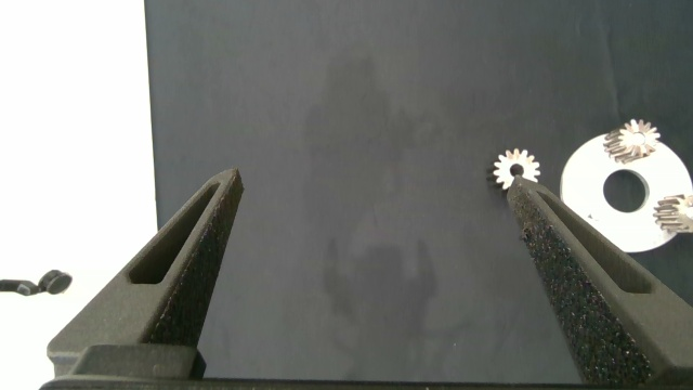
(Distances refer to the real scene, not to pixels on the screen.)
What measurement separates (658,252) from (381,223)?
317mm

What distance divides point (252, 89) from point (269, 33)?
81 millimetres

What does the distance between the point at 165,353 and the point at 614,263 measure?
106 mm

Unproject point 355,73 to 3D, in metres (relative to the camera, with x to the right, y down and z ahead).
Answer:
(0.012, -0.158, 0.457)

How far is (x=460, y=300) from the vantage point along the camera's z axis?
0.42 m

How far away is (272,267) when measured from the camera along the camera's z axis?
0.44m

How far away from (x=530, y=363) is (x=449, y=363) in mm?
91

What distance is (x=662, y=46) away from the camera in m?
0.42

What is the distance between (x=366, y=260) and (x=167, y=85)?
35.9 centimetres

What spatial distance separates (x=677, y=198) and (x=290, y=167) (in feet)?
1.43

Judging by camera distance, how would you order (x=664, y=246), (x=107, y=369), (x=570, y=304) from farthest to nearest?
(x=664, y=246) → (x=570, y=304) → (x=107, y=369)

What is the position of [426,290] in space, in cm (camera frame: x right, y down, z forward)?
(9.6, 11.6, 42.1)

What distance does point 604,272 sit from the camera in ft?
0.27

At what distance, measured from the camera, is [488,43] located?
0.44 m

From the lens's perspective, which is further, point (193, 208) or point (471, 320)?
point (471, 320)

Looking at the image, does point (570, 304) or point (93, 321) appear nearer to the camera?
point (93, 321)

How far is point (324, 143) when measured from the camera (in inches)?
17.76

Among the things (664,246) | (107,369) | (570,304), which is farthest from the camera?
(664,246)

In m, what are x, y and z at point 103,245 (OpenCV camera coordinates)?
(-0.325, 0.068, 0.467)

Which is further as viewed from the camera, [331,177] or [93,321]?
[331,177]

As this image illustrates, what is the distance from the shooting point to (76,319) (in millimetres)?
70

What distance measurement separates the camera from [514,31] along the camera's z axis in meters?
0.44

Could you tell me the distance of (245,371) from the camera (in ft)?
1.42
